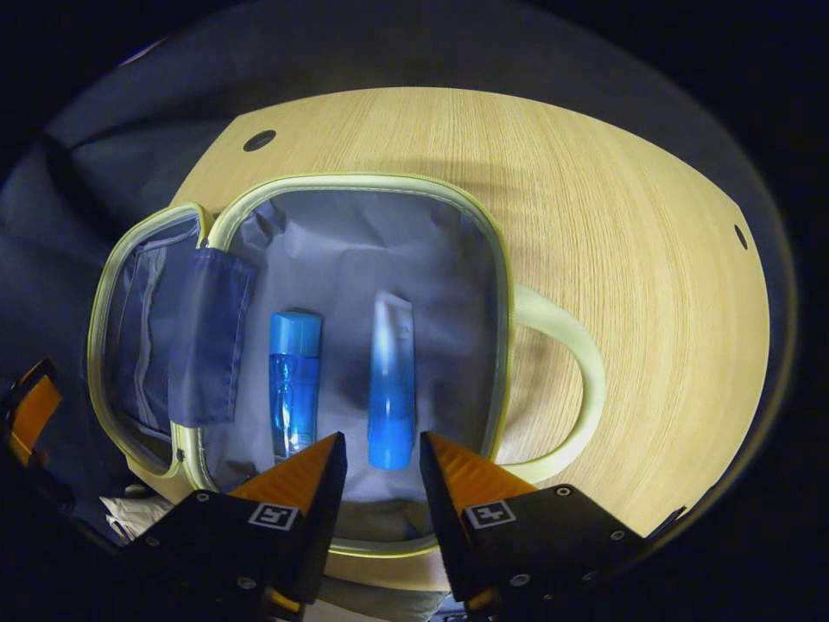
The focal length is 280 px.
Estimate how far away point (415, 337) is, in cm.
20.3
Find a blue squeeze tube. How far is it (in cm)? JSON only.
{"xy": [390, 389], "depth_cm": 17.7}
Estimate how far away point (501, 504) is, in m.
0.061
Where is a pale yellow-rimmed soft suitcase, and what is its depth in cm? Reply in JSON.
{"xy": [426, 187], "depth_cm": 16.2}
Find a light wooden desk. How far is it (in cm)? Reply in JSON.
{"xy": [599, 216], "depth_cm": 19.4}
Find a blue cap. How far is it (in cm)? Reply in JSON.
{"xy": [294, 334], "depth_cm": 20.4}
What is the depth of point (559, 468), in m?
0.109
